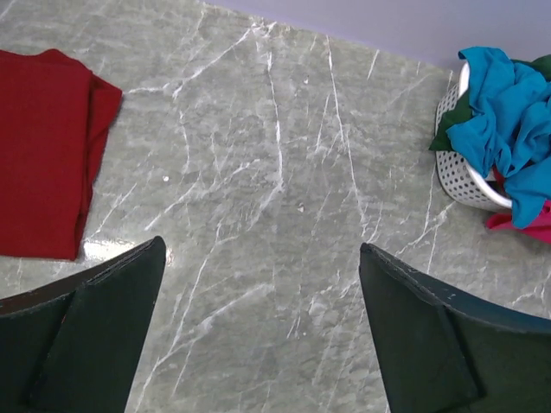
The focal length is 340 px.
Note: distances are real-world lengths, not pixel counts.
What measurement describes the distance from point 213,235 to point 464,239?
0.385m

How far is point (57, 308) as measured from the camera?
0.077 m

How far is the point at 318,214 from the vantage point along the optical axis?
46.1 centimetres

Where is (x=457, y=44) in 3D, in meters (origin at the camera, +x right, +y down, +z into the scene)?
(0.297, -0.265, 0.549)

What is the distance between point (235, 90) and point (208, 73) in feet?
0.138

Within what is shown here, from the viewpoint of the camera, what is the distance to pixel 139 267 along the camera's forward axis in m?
0.122

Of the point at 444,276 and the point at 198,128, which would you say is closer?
the point at 198,128

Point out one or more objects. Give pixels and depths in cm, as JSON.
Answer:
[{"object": "white slatted plastic basket", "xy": [466, 181], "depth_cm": 47.0}]

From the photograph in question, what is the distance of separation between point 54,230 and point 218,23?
35.1 centimetres

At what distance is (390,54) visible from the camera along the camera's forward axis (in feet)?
1.851

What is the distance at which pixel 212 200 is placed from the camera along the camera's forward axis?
0.424m

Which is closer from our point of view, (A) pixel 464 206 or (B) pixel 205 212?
(B) pixel 205 212

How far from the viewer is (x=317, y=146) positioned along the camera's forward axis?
48.4 cm

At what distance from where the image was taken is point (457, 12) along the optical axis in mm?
491

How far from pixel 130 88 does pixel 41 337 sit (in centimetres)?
41.9

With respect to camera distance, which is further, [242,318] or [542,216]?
[542,216]

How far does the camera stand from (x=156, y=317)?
376mm

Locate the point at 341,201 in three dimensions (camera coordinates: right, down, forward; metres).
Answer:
(0.092, -0.007, 0.475)
